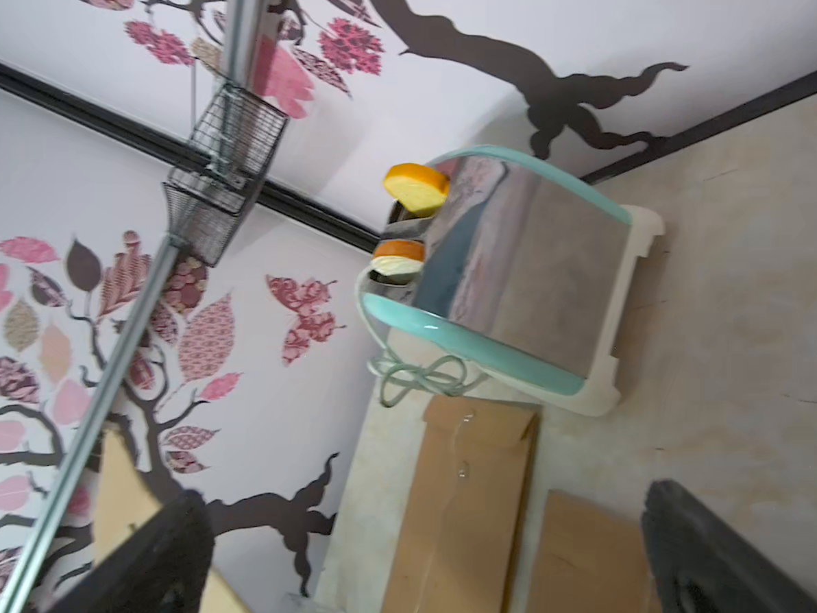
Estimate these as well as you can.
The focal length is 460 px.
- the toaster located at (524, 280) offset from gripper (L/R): right: 7.8 centimeters
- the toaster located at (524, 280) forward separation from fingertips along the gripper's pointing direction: 26.2 centimeters
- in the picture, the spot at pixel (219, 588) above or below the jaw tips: below
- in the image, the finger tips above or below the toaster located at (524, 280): below
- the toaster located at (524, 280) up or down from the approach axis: down
